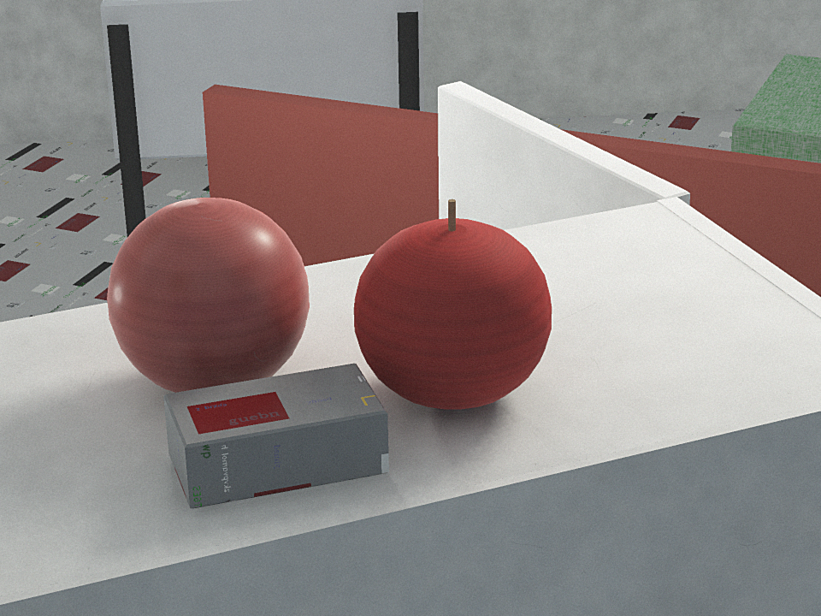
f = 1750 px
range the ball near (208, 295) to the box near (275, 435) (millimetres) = 53
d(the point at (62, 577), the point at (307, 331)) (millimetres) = 164
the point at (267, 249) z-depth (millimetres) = 562
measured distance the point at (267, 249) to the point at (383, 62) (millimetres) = 1806
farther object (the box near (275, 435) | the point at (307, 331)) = point at (307, 331)
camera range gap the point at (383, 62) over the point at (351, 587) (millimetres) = 1811
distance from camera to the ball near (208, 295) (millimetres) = 550
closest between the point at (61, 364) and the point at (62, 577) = point at (62, 577)
